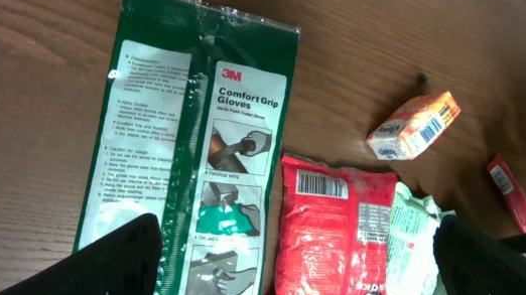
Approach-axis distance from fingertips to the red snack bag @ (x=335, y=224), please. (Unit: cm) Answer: 12.6
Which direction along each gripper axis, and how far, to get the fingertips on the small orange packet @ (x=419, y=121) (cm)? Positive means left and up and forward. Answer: [-10.7, -5.4, 18.0]
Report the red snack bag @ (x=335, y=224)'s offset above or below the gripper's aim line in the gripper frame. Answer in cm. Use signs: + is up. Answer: -11.9
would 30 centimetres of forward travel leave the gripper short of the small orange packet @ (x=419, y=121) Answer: No
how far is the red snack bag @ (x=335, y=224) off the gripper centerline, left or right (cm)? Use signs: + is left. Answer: -3.2
